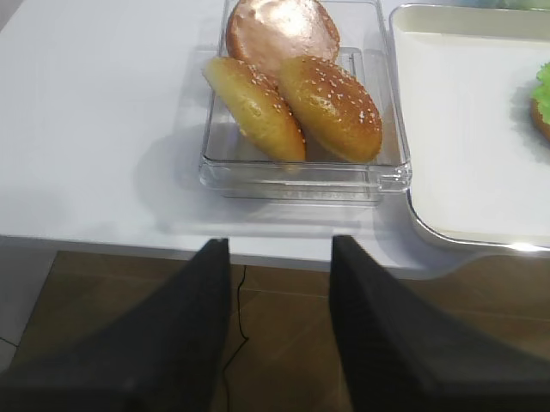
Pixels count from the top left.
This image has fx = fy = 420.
* **lens-to-buns at 331,106 distance:** 0.279m.
* **real distance the buns at 331,106 to point 183,157:** 0.146m.
* **range point 161,135 to point 372,231:** 0.201m.
* **depth at point 308,397:** 0.961m.
* **point 469,218 camera range:** 0.331m.
